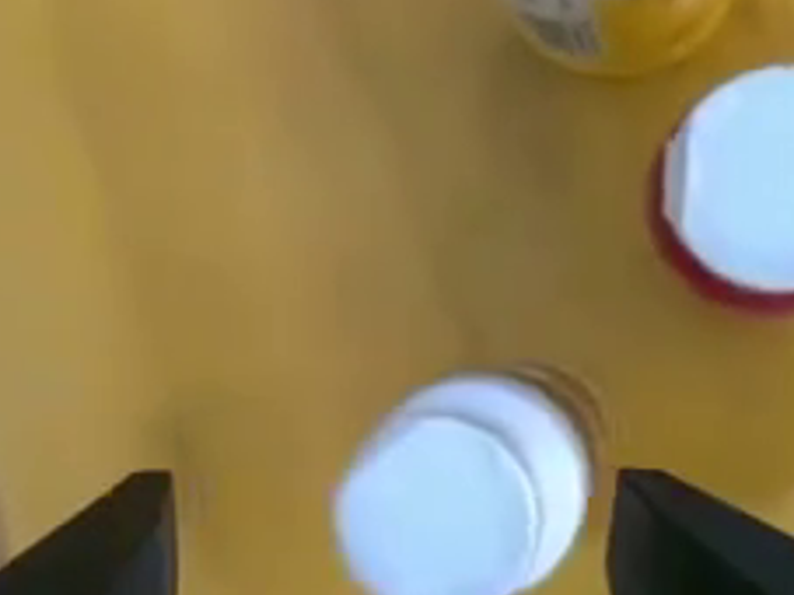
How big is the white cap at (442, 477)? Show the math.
Real size ≈ 2.9 cm
Endpoints: (386, 421), (539, 575)
Size in the image = √((539 - 386)² + (575 - 421)²) = 217 px
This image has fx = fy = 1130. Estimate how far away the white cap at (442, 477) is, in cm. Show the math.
Distance = focal length · real size / size in the image = 1130 · 2.9 / 217 = 15.1 cm
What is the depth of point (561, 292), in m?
0.246
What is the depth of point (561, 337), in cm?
24.6
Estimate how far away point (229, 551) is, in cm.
27.1
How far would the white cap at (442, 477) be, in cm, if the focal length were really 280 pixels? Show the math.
Distance = focal length · real size / size in the image = 280 · 2.9 / 217 = 3.7 cm
